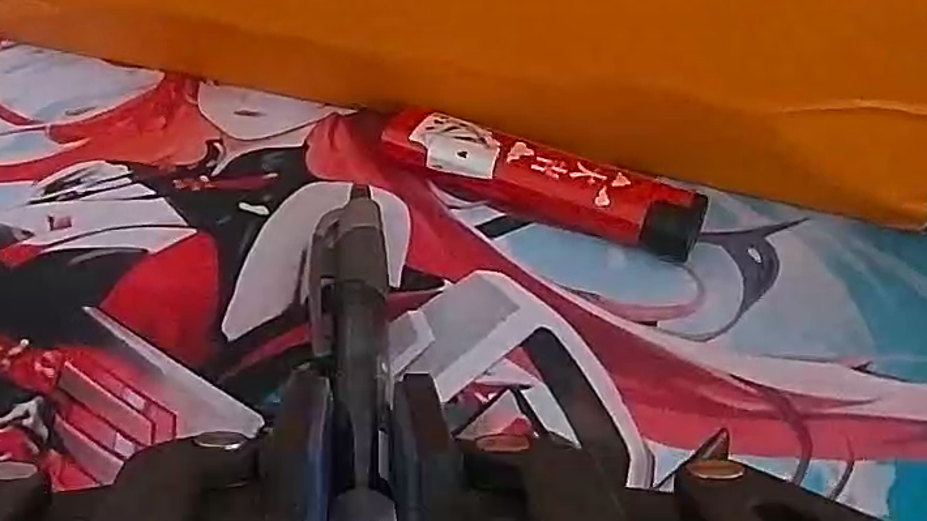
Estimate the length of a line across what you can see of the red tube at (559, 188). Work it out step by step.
Physical size: about 7.7 cm
Edge pixels: (381, 135), (699, 231)
Apparent size = sqrt((699 - 381)^2 + (231 - 135)^2) = 332 px
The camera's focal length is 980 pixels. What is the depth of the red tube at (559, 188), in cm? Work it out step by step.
Distance from the camera = focal length * physical size / apparent size = 980 * 7.7 / 332 = 22.7 cm
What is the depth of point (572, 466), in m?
0.090
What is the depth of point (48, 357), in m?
0.183
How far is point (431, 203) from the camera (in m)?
0.224
